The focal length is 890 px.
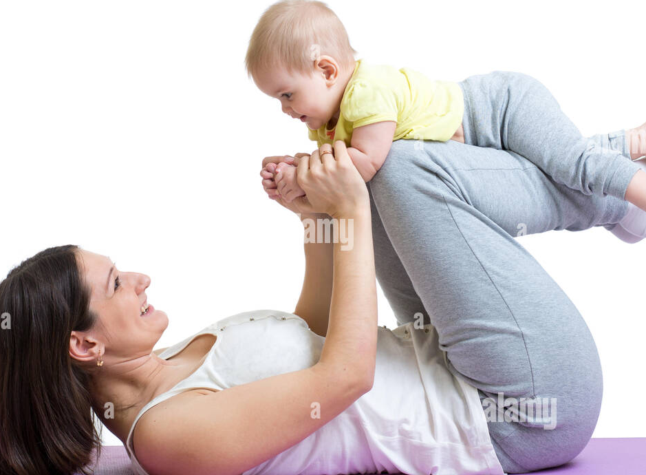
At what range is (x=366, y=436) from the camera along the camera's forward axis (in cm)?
215

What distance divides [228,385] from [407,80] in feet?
2.93

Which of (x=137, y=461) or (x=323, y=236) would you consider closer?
(x=137, y=461)

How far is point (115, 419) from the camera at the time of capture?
7.28 feet

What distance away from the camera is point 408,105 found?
2216 mm

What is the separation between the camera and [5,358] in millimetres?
2079

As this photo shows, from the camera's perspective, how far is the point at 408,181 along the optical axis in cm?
213

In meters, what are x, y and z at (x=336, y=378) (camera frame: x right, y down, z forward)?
(0.03, 0.31, 1.97)

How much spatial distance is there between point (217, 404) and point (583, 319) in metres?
0.94

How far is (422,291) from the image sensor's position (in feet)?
7.10

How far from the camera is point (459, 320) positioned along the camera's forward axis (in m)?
2.12

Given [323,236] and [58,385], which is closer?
[58,385]

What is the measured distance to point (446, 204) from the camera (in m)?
2.11

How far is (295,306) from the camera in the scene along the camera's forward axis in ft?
8.58

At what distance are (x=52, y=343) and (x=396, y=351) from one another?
0.86 meters

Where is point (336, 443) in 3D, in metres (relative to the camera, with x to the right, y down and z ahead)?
(0.03, 0.50, 2.14)

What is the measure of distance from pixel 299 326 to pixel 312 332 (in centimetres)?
4

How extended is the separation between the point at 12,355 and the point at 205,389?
46 centimetres

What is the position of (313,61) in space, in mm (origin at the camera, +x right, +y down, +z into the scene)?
(-24, -444, 2253)

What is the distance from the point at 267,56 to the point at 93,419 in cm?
100
